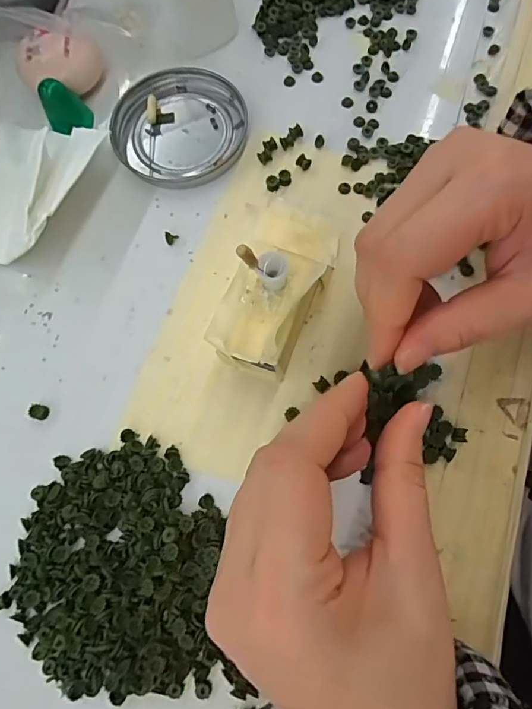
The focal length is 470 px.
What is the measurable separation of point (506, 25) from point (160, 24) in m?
0.216

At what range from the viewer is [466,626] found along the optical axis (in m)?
0.202

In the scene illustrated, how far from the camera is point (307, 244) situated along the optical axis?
224 millimetres

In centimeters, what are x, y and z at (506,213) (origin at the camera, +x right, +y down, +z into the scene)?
(7.7, -4.5, 14.1)

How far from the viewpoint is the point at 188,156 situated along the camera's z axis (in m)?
0.281

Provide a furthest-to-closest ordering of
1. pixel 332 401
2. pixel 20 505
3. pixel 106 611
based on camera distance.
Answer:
pixel 20 505
pixel 106 611
pixel 332 401

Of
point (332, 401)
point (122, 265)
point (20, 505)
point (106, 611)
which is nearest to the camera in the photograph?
point (332, 401)

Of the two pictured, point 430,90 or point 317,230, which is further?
point 430,90

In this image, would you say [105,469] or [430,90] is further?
[430,90]

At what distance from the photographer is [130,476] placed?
0.233 meters

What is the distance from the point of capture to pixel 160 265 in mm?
267

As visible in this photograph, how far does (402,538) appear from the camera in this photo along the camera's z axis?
0.147 metres

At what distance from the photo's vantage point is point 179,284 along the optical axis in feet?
0.863

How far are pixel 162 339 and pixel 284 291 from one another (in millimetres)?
75

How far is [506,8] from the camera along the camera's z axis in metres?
0.284

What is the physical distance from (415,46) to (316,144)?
99 mm

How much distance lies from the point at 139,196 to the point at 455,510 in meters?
0.241

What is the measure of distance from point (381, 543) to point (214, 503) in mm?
103

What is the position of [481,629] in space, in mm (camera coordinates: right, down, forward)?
(95, 121, 200)

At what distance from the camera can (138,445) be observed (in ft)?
0.788

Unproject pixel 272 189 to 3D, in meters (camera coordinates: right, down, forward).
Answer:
(0.005, -0.096, 0.268)

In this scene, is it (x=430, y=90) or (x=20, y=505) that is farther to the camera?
(x=430, y=90)

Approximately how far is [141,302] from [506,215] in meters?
0.189
